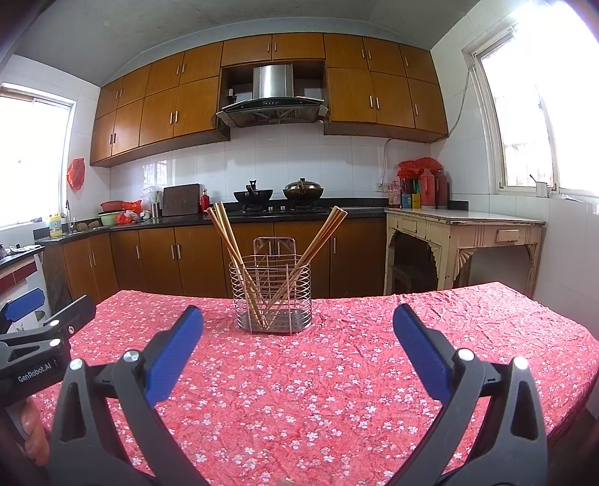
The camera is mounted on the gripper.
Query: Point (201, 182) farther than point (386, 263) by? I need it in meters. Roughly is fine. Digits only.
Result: 0.5
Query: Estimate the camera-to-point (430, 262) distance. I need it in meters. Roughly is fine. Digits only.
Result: 1.3
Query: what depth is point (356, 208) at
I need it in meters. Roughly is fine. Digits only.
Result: 2.0
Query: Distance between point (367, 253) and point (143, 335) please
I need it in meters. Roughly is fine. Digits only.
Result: 1.5
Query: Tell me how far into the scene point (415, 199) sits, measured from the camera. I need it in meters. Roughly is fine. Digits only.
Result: 1.8
